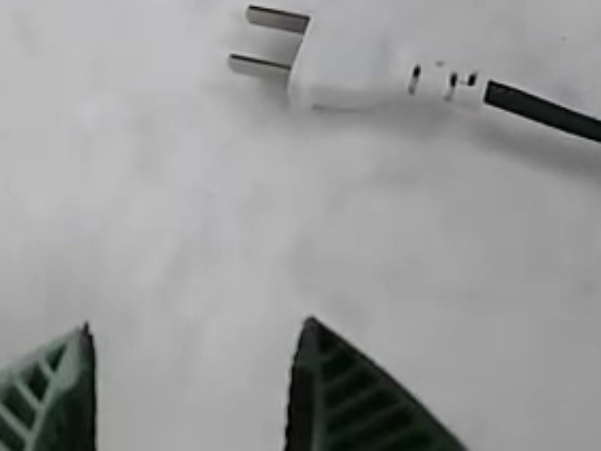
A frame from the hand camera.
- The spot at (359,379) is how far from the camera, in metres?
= 0.126
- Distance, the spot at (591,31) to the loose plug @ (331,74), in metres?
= 0.052
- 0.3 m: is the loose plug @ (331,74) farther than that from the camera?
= Nope.
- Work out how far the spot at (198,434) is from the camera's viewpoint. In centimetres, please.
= 17.0
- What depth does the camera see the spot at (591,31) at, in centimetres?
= 19.9
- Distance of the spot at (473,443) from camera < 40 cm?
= Yep.
